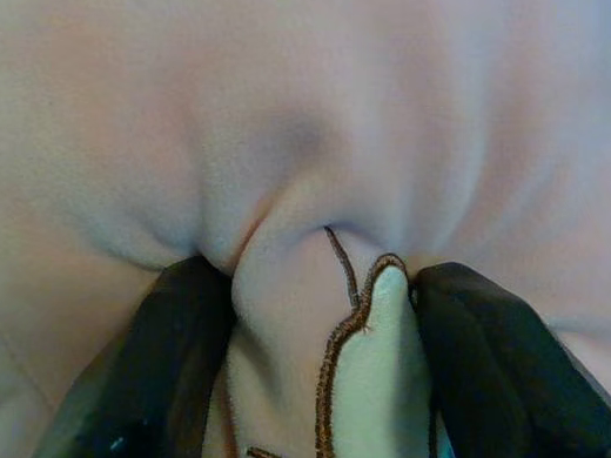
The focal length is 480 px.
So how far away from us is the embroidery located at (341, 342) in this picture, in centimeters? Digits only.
8.2
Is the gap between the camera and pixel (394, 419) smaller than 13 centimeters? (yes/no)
yes
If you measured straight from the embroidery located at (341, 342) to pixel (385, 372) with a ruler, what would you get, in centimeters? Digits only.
1.0
